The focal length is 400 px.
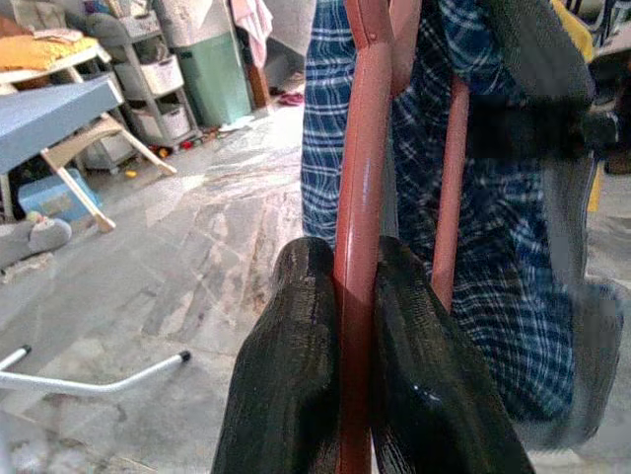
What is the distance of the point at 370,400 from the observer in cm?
7.1

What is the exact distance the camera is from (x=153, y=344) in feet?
3.82

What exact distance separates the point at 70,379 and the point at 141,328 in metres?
0.22

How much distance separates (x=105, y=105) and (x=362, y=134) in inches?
30.34

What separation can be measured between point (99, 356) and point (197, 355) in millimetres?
305

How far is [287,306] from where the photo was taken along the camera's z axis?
2.68 inches

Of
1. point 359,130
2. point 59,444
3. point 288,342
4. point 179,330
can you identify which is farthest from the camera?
point 179,330

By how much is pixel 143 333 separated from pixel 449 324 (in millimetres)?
1291

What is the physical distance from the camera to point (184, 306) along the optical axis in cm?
126.7

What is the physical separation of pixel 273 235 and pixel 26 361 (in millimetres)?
845

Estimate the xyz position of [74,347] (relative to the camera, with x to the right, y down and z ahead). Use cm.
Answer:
(-72.8, 33.0, 120.3)

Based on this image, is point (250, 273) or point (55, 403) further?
point (250, 273)

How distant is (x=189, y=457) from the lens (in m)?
0.89

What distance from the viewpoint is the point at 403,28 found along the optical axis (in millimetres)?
94

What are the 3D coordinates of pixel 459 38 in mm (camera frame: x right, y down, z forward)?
(53, -74, 150)

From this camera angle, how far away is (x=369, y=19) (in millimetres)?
84

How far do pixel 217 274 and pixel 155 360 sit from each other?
355mm

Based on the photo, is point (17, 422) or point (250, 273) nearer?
point (17, 422)

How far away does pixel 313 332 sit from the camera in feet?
0.21

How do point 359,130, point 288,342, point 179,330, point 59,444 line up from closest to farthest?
point 288,342
point 359,130
point 59,444
point 179,330

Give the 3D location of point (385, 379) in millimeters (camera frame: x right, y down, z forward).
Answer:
(10, 22, 61)

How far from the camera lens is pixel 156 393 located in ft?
3.38

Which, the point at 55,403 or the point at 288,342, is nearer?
the point at 288,342
